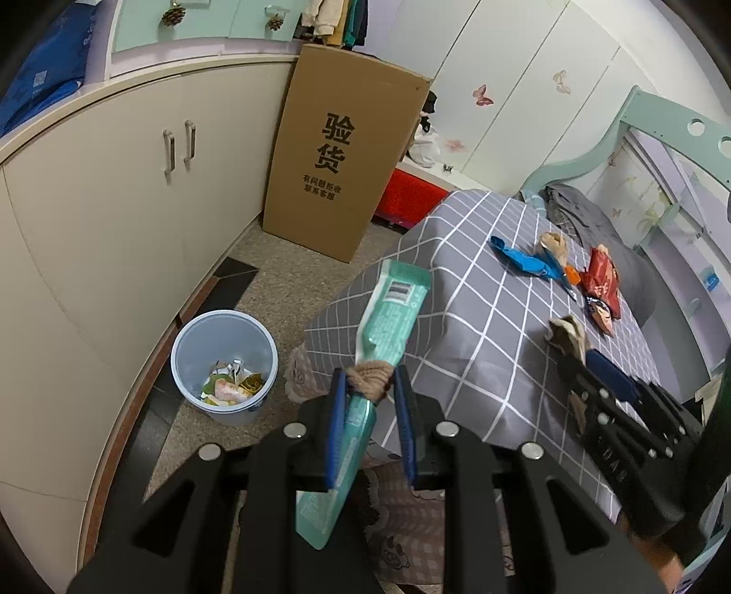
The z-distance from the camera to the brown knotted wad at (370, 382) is 12 cm.
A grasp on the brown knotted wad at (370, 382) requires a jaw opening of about 2 cm.
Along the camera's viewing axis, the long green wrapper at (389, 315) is 14 cm out.
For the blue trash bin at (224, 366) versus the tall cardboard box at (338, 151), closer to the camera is the blue trash bin.
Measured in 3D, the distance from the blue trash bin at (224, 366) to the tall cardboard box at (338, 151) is 78 cm.
